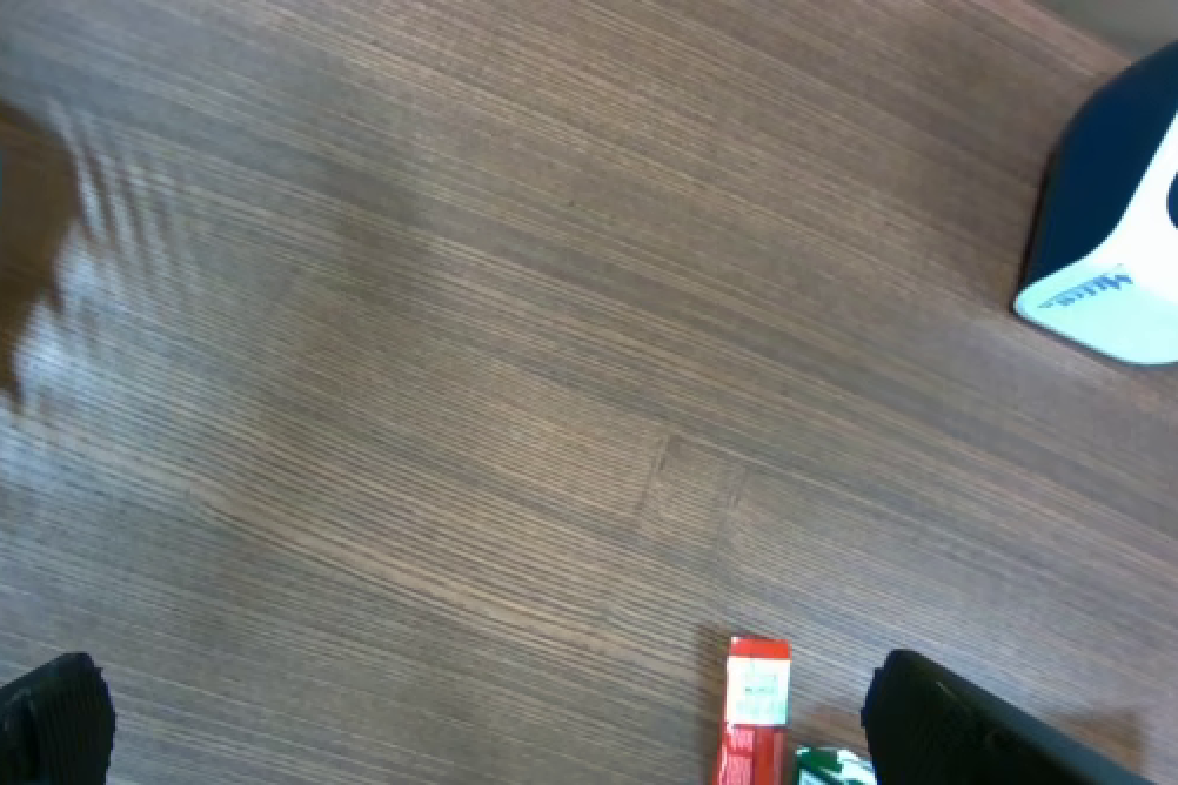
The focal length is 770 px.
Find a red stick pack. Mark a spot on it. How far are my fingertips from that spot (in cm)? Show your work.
Where the fingertips would meet: at (486, 695), depth ~ 9.5 cm
Red stick pack: at (751, 760), depth ~ 29.9 cm
Forward = object depth - fingertip depth = 29.9 - 9.5 = 20.4 cm
Right of the fingertips ~ 10.2 cm
Down from the fingertips ~ 9.9 cm
Distance = sqrt(forward**2 + right**2 + down**2) = sqrt(20.4**2 + 10.2**2 + 9.9**2) = 24.9 cm
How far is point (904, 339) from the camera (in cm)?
34.4
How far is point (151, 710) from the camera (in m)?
0.270
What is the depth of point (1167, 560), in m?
0.354
